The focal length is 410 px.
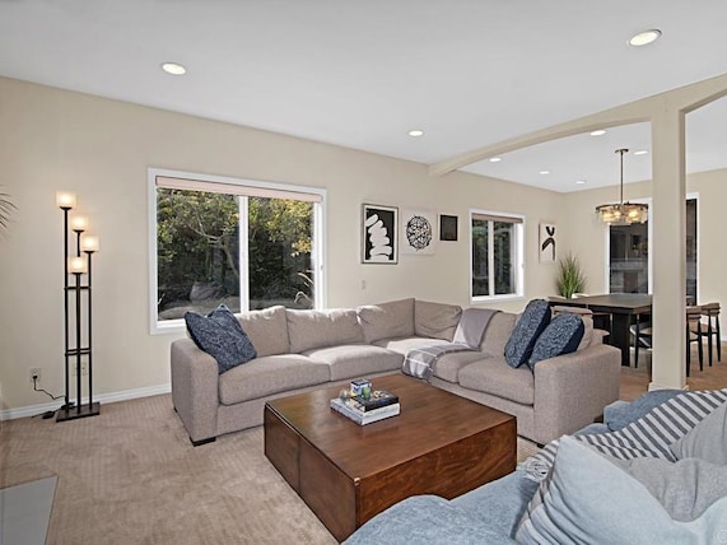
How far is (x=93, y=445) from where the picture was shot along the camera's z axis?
288 centimetres

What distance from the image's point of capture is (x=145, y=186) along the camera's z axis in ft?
12.8

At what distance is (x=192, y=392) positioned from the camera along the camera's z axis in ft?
9.32

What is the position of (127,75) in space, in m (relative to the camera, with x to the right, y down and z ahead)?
(-1.85, -1.55, 3.27)

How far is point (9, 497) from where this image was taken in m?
2.26

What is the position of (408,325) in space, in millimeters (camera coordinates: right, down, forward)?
(509, 599, 4604)

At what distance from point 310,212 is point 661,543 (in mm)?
4675

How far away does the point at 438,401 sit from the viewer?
2.54 meters

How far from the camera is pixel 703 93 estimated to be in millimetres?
3224

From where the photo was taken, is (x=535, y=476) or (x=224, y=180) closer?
(x=535, y=476)

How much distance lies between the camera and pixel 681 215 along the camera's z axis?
3.48 metres

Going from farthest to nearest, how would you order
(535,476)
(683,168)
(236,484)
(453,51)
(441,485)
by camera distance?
(683,168)
(453,51)
(236,484)
(441,485)
(535,476)

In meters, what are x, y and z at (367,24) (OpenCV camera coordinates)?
(0.03, -1.54, 2.54)

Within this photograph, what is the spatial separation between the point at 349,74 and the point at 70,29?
1.84m

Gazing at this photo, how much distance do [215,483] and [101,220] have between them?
261cm

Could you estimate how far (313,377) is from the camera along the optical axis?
334 centimetres

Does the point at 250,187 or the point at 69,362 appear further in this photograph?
the point at 250,187

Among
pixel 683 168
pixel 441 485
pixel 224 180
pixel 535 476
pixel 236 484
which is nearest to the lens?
pixel 535 476

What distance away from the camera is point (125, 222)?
12.5ft

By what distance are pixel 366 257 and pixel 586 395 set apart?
309 centimetres

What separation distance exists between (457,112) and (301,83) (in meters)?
1.57

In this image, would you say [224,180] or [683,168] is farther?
[224,180]

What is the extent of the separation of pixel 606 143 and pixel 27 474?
6.19m
